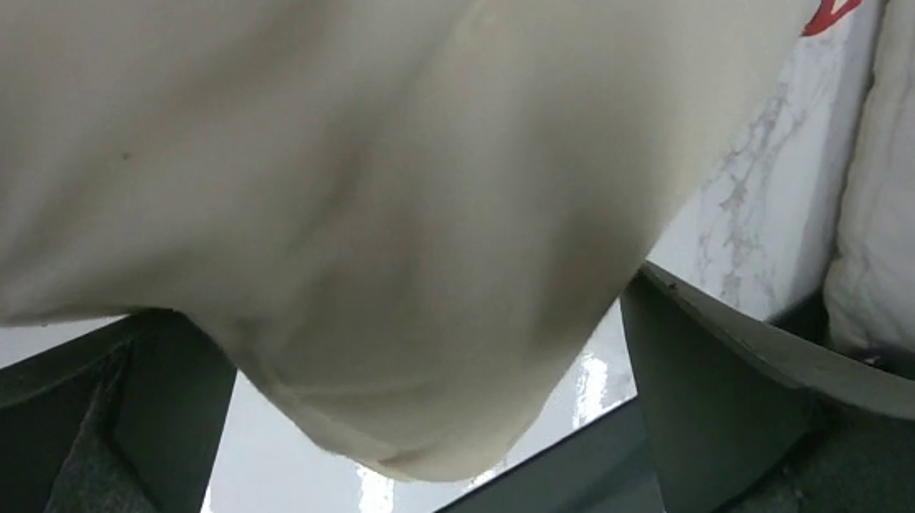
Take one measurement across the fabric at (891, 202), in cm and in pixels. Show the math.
True size ≈ 26.8 cm
Edges: (891, 0), (891, 347)
Size in pixels = 347 - 0 = 347 px
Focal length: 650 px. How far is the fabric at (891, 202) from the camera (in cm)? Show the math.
Depth = focal length * true size / size in pixels = 650 * 26.8 / 347 = 50.2 cm
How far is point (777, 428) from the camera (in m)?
0.084
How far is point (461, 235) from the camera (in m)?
0.133
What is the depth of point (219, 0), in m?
0.120
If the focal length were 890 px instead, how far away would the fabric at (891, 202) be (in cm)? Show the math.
Depth = focal length * true size / size in pixels = 890 * 26.8 / 347 = 68.7 cm
